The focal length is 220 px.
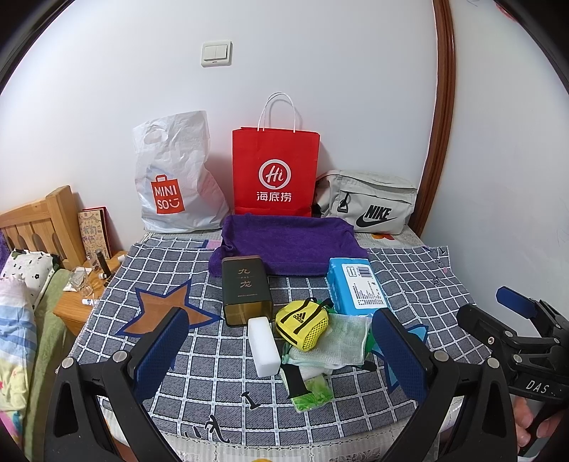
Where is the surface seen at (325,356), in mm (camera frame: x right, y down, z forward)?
(61, 149, 266)

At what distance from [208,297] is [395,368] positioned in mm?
369

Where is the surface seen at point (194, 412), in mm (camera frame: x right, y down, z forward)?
(-117, 223, 214)

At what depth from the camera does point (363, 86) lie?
523mm

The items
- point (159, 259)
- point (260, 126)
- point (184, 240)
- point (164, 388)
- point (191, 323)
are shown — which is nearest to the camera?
point (164, 388)

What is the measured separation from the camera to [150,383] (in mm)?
62

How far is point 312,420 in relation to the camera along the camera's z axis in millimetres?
227

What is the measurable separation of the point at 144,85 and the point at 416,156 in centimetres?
98.5

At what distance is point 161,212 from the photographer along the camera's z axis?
50.2cm

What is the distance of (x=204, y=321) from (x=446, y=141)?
3.089 ft

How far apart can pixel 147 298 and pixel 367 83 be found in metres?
0.84

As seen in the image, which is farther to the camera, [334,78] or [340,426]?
[334,78]

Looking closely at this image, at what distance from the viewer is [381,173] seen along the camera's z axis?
27.53 inches

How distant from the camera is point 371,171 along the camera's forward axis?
0.69m

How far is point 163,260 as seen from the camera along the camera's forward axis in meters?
0.47

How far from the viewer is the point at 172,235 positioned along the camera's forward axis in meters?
0.55

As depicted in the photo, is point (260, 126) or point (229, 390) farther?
point (260, 126)
